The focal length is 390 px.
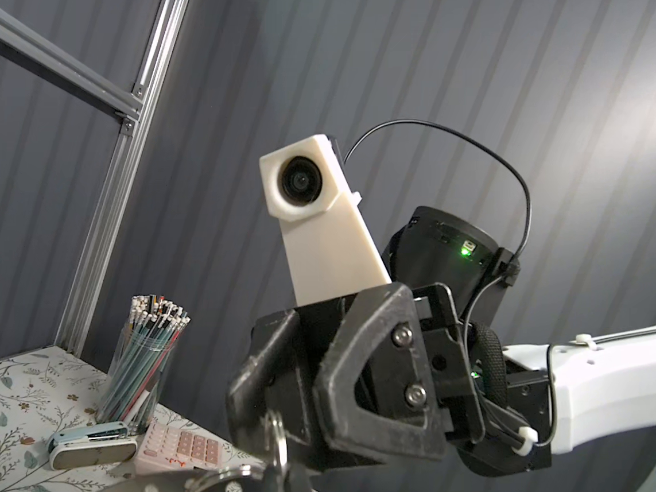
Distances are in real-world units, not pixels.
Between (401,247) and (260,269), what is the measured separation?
462mm

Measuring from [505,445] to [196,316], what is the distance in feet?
1.922

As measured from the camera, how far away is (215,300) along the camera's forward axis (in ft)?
2.295

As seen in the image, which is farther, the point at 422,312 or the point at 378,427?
the point at 422,312

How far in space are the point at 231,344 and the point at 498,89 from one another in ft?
1.957

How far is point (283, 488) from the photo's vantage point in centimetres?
8.0

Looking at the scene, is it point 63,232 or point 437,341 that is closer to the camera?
point 437,341

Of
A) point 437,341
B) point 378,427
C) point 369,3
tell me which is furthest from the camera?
point 369,3

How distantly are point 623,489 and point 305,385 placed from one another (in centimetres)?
69.7

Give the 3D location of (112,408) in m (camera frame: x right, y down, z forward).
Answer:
(-0.323, 0.227, 0.531)

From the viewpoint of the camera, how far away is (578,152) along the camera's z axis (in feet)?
2.087

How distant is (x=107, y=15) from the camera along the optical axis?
59.6 cm

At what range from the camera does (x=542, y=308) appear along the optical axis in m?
0.636

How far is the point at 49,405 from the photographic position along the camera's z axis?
0.520 m

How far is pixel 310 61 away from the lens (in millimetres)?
688

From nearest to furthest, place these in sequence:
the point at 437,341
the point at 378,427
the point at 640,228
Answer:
the point at 378,427 → the point at 437,341 → the point at 640,228

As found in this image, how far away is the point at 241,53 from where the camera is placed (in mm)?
704

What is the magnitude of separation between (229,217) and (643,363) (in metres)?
0.586

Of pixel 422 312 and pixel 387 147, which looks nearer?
pixel 422 312

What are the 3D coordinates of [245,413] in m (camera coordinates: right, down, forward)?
(-0.025, 0.047, 0.112)

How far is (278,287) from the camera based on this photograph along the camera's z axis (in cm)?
68.6

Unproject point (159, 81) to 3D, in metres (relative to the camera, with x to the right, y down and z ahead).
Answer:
(-0.322, -0.291, 0.714)

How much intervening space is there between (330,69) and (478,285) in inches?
21.08
